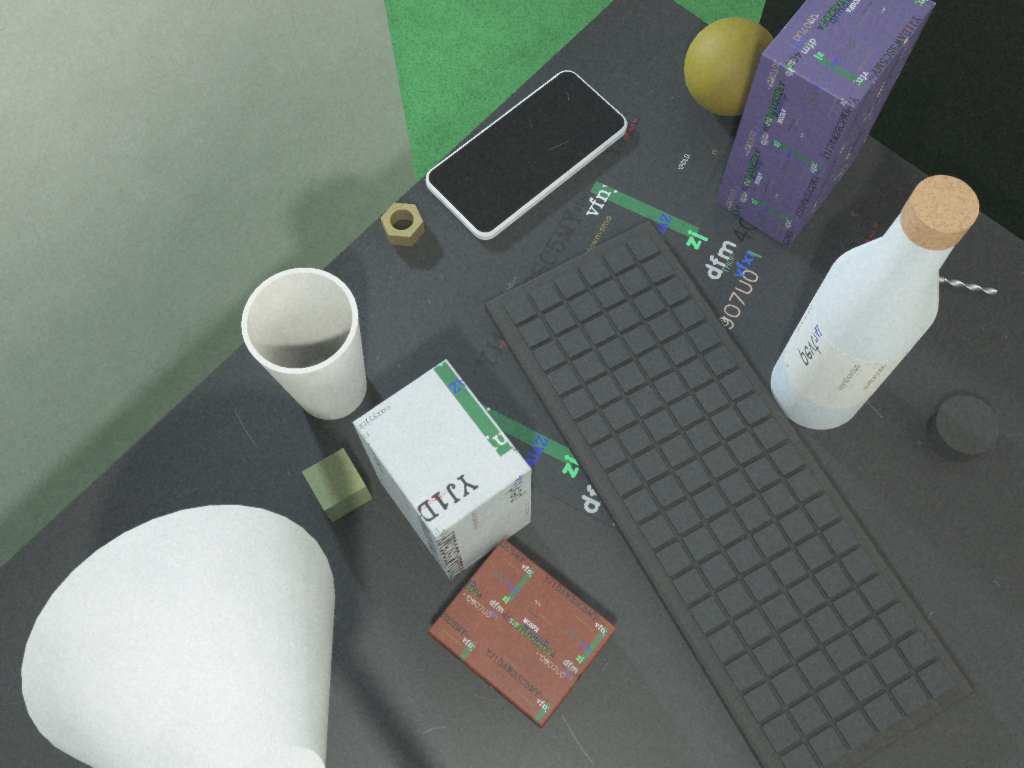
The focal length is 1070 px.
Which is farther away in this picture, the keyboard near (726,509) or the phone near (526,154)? the phone
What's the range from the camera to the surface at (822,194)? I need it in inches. 28.2 in
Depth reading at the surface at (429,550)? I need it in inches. 26.0 in
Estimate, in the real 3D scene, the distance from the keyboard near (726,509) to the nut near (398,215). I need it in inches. 11.8 in
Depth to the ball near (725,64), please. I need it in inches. 28.4 in
